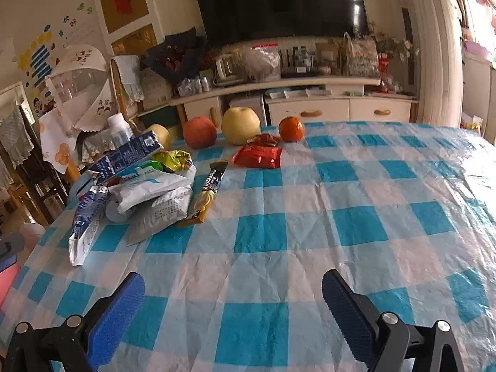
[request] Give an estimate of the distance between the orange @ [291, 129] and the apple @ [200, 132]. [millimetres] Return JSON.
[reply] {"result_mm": 190}
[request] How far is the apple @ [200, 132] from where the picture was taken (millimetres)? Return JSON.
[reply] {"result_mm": 443}
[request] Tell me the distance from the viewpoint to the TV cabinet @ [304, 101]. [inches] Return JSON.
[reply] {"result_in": 48.7}
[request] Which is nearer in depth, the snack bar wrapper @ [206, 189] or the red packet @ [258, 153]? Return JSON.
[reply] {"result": "snack bar wrapper"}
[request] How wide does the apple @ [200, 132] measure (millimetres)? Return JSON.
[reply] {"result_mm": 73}
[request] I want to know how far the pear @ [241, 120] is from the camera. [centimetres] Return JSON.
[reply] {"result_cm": 40.1}
